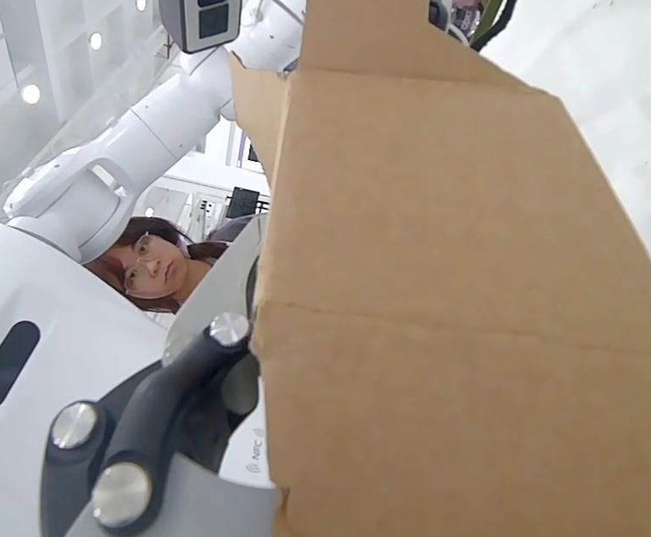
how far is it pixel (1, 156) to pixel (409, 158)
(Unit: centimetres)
605.0 centimetres
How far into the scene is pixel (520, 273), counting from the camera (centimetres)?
7.8 centimetres
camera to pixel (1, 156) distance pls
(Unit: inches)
175.3 inches
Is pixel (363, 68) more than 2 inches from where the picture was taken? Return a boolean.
true
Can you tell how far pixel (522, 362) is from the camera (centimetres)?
6.8 centimetres
